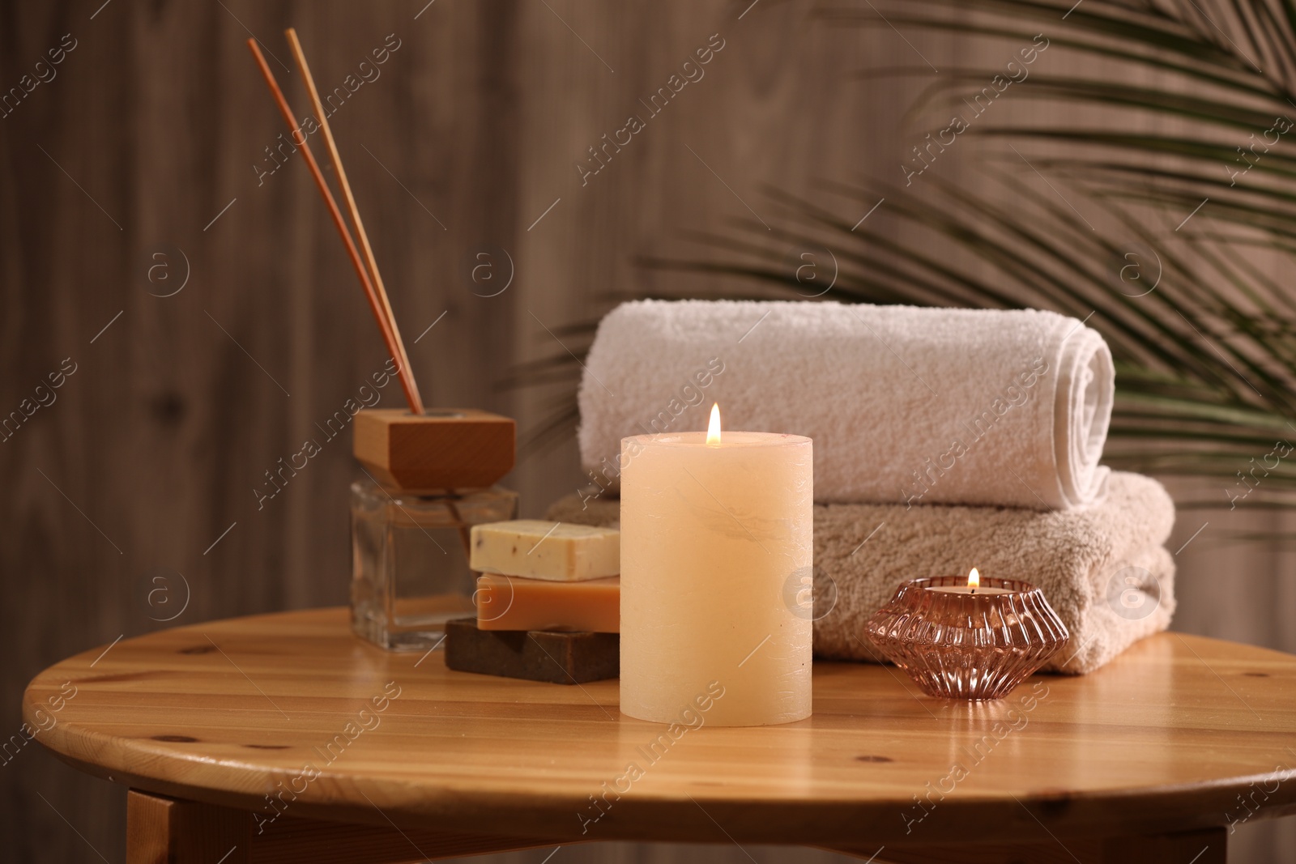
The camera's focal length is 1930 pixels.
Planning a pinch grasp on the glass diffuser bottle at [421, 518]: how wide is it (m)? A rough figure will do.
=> 0.07 m.
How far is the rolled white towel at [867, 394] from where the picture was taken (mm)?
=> 778 mm.
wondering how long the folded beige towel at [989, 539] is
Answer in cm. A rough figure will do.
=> 25 cm.
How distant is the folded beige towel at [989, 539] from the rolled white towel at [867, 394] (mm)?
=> 76 mm.
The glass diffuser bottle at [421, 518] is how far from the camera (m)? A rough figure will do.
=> 0.80 m.
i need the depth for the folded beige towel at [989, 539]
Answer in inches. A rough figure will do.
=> 30 in.
